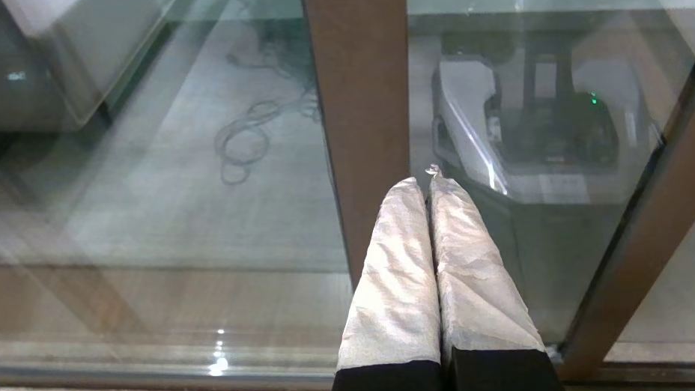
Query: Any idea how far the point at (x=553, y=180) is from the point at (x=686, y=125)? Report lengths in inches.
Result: approximately 3.5 in
